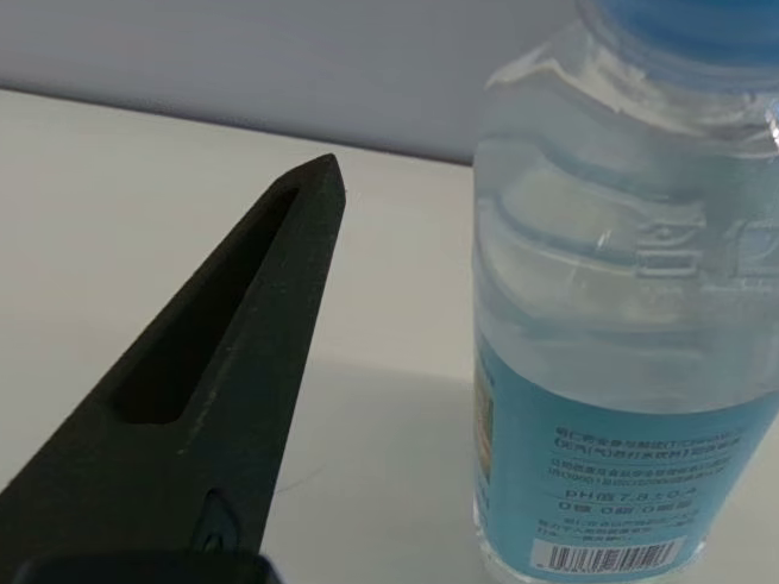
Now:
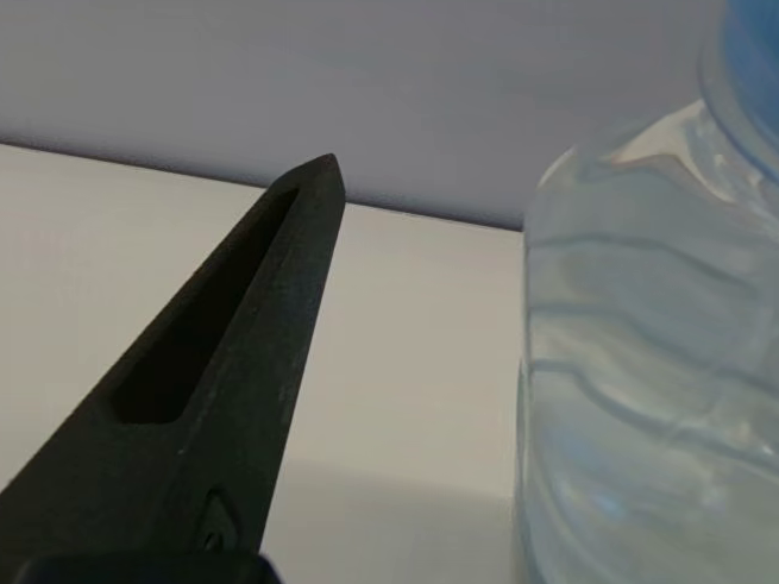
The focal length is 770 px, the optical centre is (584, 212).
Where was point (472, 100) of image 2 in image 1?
[445, 50]
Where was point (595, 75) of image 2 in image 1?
[550, 27]
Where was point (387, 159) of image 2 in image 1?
[370, 104]
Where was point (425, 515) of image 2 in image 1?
[405, 396]
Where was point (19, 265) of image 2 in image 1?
[46, 195]
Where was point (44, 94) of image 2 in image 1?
[62, 46]
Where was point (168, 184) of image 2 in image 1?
[174, 128]
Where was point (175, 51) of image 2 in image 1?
[182, 6]
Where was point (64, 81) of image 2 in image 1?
[81, 33]
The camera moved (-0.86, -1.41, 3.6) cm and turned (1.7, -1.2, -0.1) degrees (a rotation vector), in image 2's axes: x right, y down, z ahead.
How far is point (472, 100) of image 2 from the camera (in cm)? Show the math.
Match in image 1: (445, 50)
Lens distortion: small
With the camera's turn undone = (445, 50) rotated by (-1.7, 1.2, 0.1) degrees = (463, 74)
Disparity in y = 74 - 100 = -26 px
Pixels from centre = 74 - 212 = -138 px
Depth = (focal length * move down - pixels from centre * move ahead) / disparity = (770 * (-1.41) - (-138) * 3.6) / (-26) = (-1085.7 - (-496.8)) / (-26) = -588.9 / (-26) = 22.6 cm
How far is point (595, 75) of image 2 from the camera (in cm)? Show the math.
Match in image 1: (550, 27)
Lens distortion: small
With the camera's turn undone = (550, 27) rotated by (-1.7, 1.2, 0.1) degrees = (567, 51)
Disparity in x = 567 - 595 = -28 px
Pixels from centre = 567 - 584 = -17 px
Depth = (focal length * move right - pixels from centre * move ahead) / disparity = (770 * (-0.86) - (-17) * 3.6) / (-28) = (-662.2 - (-61.2)) / (-28) = -601 / (-28) = 21.5 cm
